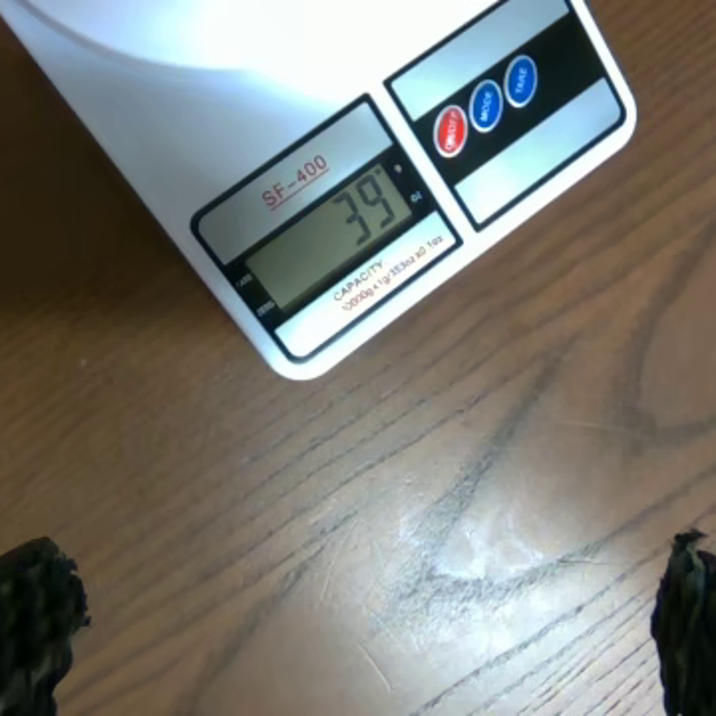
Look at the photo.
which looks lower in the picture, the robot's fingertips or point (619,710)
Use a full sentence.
Point (619,710) is lower in the picture.
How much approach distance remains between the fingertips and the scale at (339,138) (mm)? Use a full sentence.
The approach depth from the fingertips to the scale at (339,138) is about 135 millimetres.
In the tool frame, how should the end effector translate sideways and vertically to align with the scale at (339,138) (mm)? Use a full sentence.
To line the gripper up with the scale at (339,138) in its own frame, it should move 10 millimetres left and 46 millimetres up.
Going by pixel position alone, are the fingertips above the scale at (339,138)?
No.
